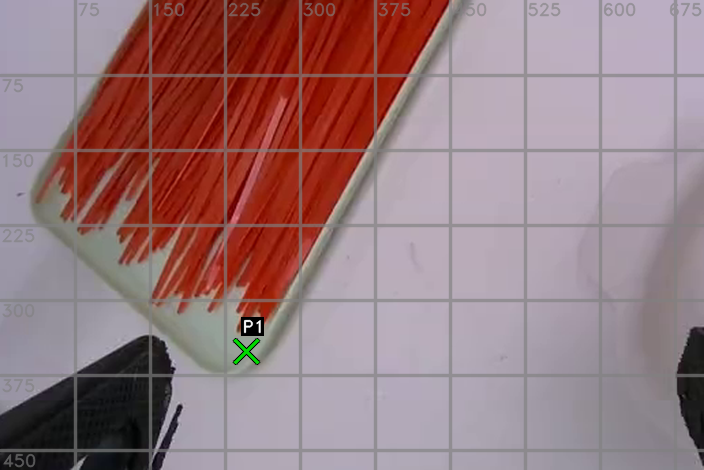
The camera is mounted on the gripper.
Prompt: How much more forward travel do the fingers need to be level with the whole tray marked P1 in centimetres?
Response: 16.7

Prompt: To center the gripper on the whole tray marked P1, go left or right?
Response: left

